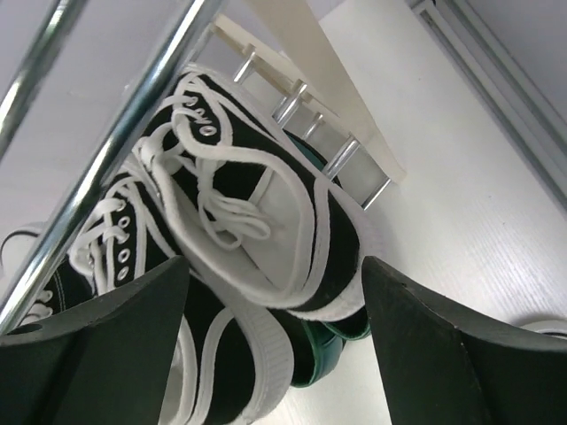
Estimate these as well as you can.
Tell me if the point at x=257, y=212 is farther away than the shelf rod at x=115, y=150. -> yes
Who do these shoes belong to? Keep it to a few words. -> Can't tell from the photo.
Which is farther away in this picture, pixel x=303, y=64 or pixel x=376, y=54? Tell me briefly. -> It would be pixel x=376, y=54.
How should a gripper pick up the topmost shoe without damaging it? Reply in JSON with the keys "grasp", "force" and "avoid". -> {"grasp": "pinch the side or heel wall of the shoe", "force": "gentle but firm", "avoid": "snagging the laces or hitting the metal rods"}
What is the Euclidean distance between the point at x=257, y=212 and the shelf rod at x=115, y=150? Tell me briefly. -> Looks like 90 mm.
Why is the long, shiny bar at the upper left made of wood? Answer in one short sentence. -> It doesn't look like wood; it looks like shiny metal.
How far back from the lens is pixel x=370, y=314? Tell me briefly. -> The camera is 135 mm from pixel x=370, y=314.
